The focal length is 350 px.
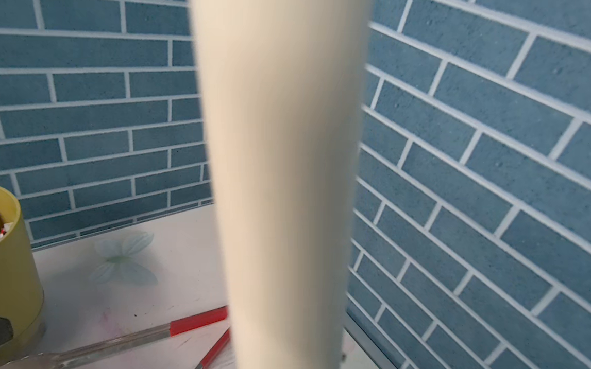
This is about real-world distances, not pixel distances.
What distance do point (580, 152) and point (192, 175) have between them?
55.0 cm

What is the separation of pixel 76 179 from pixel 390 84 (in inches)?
18.05

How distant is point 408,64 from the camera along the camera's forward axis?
394mm

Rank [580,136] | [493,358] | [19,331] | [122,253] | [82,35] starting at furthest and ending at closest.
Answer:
[122,253], [82,35], [493,358], [19,331], [580,136]

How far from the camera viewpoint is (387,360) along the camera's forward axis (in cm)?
48.5

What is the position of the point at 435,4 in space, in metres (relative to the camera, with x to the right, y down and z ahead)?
(0.136, -0.163, 0.363)

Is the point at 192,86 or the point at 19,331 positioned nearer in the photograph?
the point at 19,331

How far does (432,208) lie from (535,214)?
0.099 metres

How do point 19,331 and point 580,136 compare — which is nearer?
point 580,136

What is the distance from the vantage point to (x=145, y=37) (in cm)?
47.8

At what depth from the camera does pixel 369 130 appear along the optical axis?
1.470 ft

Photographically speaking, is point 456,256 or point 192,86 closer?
point 456,256

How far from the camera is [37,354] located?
349 millimetres

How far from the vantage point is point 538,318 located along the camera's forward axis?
0.336 m

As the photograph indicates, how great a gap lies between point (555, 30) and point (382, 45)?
162 millimetres

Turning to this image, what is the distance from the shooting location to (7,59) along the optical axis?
0.394 metres

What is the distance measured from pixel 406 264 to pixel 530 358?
0.150 meters

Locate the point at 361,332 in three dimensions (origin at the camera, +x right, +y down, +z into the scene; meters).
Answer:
(0.098, 0.207, 0.505)

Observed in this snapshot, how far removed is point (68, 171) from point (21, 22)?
0.618 ft

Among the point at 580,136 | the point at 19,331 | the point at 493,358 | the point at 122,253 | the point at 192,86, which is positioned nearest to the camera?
the point at 580,136

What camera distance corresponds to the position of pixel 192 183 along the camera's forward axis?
0.653 meters

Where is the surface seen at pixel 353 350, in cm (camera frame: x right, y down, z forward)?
(7.9, 21.4, 46.7)

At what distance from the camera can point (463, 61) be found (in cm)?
35.0
